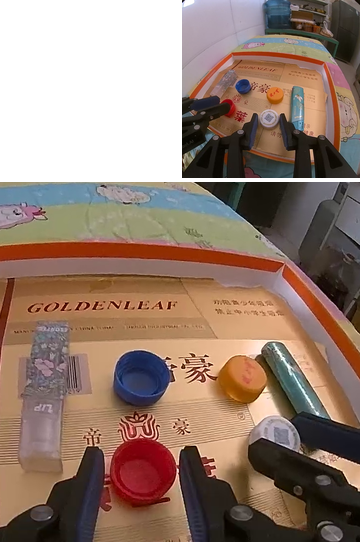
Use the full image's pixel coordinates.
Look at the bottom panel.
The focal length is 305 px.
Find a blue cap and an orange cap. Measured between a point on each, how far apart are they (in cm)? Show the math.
Blue cap: at (141, 376), depth ≈ 16.9 cm
Orange cap: at (243, 377), depth ≈ 17.6 cm
Difference in the image plane ≈ 6.1 cm
Depth difference = 17.6 − 16.9 = 0.7 cm
Straight-line distance = √(difference in the image plane² + depth difference²) = √(6.1² + 0.7²) = 6.1 cm
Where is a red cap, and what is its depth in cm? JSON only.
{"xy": [143, 471], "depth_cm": 13.9}
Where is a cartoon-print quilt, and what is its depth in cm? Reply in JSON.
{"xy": [73, 215], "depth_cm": 34.0}
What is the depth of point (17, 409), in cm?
15.0
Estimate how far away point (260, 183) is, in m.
1.666
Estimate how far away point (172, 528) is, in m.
0.129
